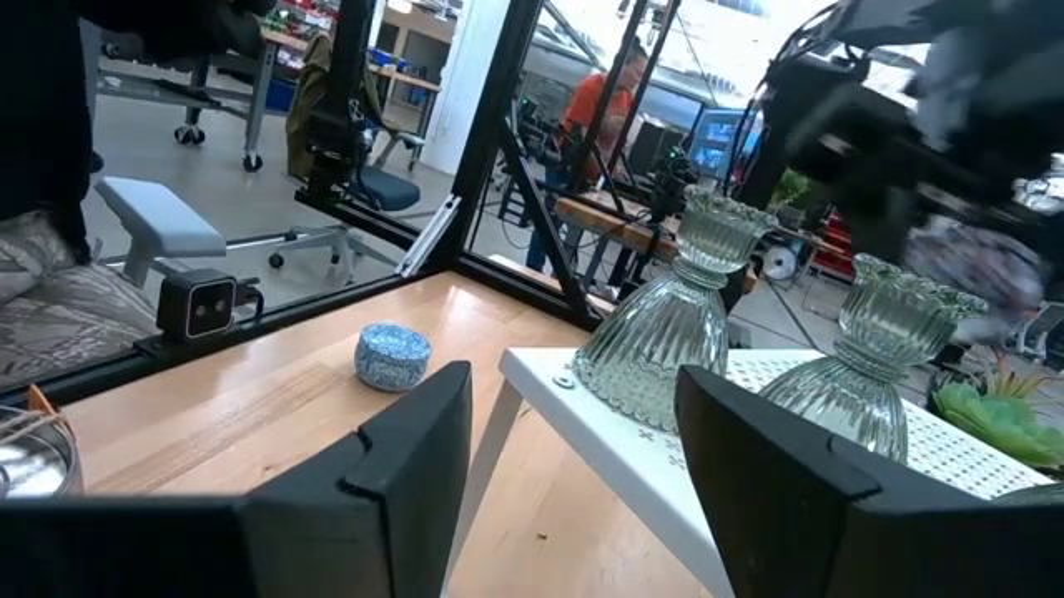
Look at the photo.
- Compared with the blue holder at (x=393, y=349), is the silver tin at (x=39, y=457) on the right or the left in the picture?
- Left
- If the gripper picked up the blue holder at (x=393, y=349), would it bring it closer to the camera or farther from the camera to place it at the silver tin at (x=39, y=457)?
- Closer
- Please say whether the blue holder at (x=393, y=349) is too wide for gripper fingers that open to 89 millimetres. True or false?
- False
- To be placed on the silver tin at (x=39, y=457), does the blue holder at (x=393, y=349) have to go down or up in the frame?
- Down
